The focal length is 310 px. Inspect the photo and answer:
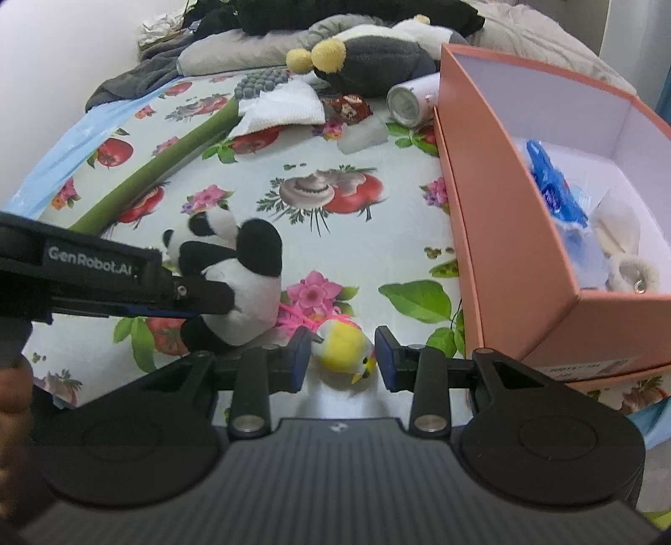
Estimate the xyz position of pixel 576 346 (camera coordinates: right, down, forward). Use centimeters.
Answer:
(9.8, 3.5, 9.8)

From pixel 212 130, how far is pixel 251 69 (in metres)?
0.327

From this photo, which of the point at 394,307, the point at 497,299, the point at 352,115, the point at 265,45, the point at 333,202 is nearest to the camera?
the point at 497,299

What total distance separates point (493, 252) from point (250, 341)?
0.155 m

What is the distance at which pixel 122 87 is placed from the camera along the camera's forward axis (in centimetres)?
61.9

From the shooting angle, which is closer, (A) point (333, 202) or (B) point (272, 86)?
(A) point (333, 202)

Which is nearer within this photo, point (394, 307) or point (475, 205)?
point (475, 205)

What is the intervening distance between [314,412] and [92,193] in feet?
1.371

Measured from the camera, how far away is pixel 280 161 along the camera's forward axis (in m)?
0.342

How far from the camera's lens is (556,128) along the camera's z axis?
0.322 m

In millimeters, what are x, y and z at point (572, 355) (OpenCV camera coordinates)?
(102, 41, 104)

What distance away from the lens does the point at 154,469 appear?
0.136 ft

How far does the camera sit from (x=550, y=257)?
0.094 meters

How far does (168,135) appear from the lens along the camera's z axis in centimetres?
42.4

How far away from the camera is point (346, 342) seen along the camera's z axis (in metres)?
0.156

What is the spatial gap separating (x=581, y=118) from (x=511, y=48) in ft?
1.154

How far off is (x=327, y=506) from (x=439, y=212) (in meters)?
0.266

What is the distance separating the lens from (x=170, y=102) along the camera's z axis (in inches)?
19.80

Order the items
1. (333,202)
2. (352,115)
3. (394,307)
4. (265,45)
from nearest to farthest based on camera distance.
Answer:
(394,307), (333,202), (352,115), (265,45)

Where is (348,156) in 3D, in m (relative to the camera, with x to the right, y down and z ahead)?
(0.011, -0.120, 0.341)

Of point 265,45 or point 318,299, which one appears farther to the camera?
point 265,45

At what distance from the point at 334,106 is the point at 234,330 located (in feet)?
1.040

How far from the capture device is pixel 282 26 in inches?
23.29
